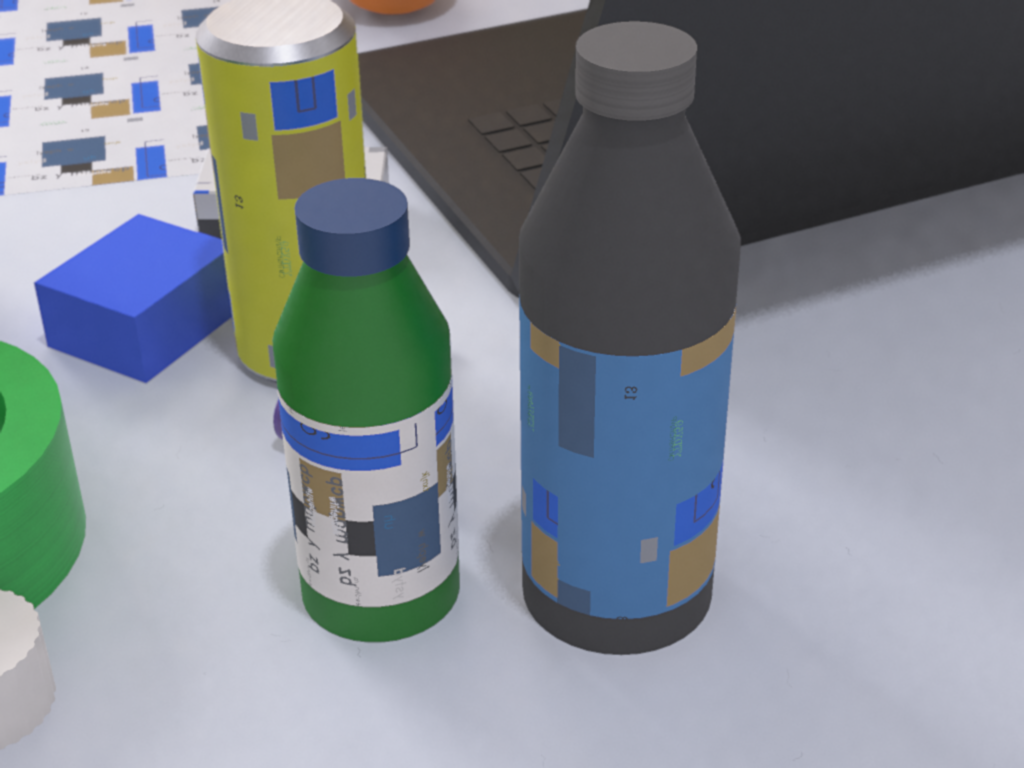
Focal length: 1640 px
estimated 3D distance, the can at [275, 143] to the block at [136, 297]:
9.6 cm
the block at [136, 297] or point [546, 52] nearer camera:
the block at [136, 297]
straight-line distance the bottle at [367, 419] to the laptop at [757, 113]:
22.7 cm
